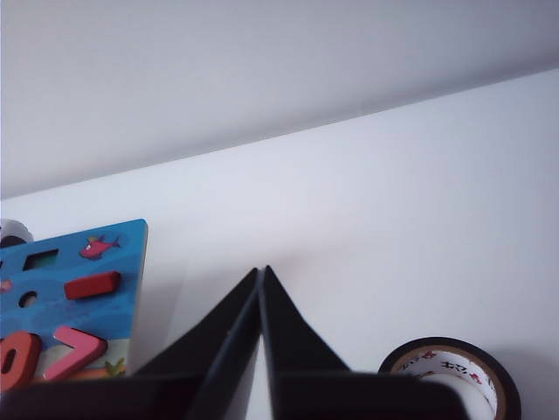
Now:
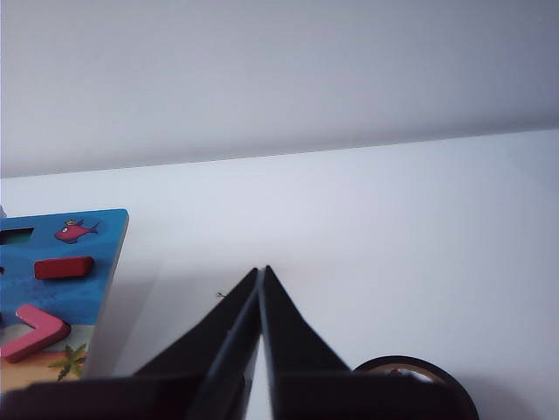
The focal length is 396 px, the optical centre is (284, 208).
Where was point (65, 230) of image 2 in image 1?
[88, 247]
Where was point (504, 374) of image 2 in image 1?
[540, 344]
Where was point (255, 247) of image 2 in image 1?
[275, 238]
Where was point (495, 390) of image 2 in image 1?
[532, 361]
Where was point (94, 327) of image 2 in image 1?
[129, 341]
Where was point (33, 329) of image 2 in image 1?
[72, 349]
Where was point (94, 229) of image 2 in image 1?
[116, 243]
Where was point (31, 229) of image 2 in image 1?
[56, 251]
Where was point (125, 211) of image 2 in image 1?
[143, 221]
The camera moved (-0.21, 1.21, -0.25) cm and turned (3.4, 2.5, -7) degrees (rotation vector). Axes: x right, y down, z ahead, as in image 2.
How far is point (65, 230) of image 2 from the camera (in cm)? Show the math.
Match in image 1: (88, 247)
Lens distortion: small
Without the rotation = (88, 247) rotated by (-3.4, -2.5, 7) degrees = (60, 246)
Disparity in y = 246 - 230 = 16 px
Pixels from centre = 246 - 208 = 38 px
Depth = (focal length · move down - pixels from centre · move ahead) / disparity = (396 · 1.21 - 38 · (-0.25)) / 16 = (479.16 - (-9.5)) / 16 = 488.66 / 16 = 30.5 cm
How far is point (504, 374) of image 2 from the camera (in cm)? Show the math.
Match in image 1: (540, 344)
Lens distortion: small
Without the rotation = (540, 344) rotated by (-3.4, -2.5, 7) degrees = (502, 396)
Disparity in y = 396 - 374 = 22 px
Pixels from centre = 396 - 208 = 188 px
Depth = (focal length · move down - pixels from centre · move ahead) / disparity = (396 · 1.21 - 188 · (-0.25)) / 22 = (479.16 - (-47)) / 22 = 526.16 / 22 = 23.9 cm
